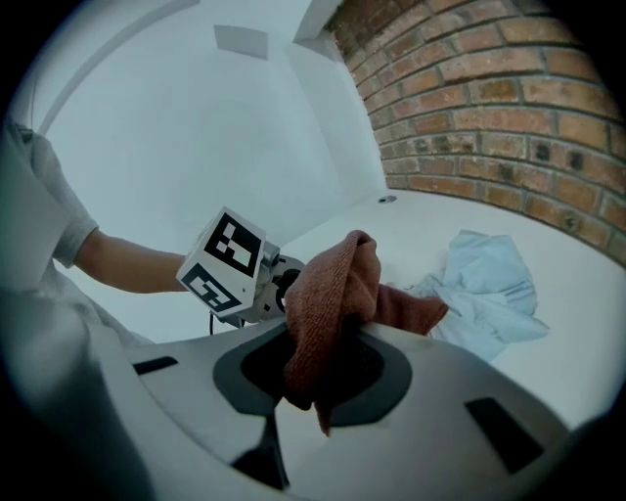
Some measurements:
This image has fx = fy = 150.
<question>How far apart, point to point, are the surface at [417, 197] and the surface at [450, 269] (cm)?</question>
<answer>Approximately 34.5 centimetres.</answer>
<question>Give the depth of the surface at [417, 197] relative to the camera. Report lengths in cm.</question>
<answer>Approximately 42.8 centimetres.</answer>
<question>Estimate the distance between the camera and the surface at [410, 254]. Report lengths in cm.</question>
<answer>Approximately 25.6 centimetres.</answer>
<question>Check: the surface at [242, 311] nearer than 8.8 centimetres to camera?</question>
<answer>No.</answer>
